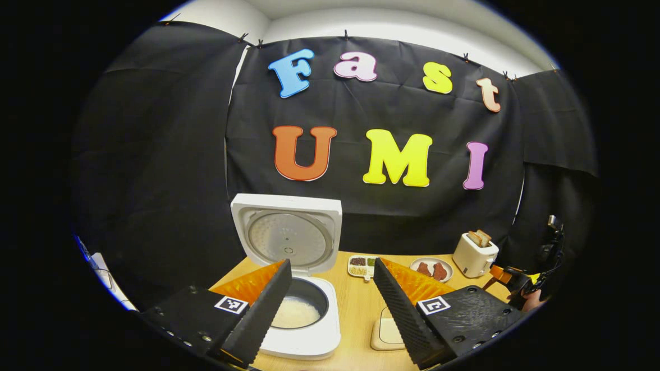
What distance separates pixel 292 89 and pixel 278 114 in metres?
0.161

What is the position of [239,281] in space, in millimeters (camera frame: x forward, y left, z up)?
(95, 64, -75)

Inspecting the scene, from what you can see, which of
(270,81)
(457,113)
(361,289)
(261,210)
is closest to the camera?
(261,210)

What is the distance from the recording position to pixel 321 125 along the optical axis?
31.11 inches

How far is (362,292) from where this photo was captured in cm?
48.0

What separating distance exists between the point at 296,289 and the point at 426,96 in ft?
3.384

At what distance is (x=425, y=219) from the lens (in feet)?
2.584

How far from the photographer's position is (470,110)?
0.632 metres

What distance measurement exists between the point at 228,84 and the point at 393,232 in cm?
124.0

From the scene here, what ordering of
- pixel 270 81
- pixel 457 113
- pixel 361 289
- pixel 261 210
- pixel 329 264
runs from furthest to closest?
pixel 270 81, pixel 457 113, pixel 361 289, pixel 329 264, pixel 261 210

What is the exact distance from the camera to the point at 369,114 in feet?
2.476

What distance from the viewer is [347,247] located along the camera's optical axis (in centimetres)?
85.9

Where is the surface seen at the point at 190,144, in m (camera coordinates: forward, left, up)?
(0.611, 0.639, 0.209)

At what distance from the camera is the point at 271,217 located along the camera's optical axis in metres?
0.335

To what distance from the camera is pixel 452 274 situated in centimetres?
48.5

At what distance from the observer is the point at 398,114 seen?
0.732m

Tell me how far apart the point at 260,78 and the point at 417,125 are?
2.861 feet

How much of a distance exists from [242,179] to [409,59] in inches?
45.57

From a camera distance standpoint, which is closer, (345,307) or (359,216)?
(345,307)

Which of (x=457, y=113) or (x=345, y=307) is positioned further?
(x=457, y=113)

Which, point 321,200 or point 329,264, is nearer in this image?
point 321,200

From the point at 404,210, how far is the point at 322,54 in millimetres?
1021

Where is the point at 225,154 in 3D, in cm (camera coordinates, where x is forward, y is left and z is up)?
(82.9, 55.8, 18.6)
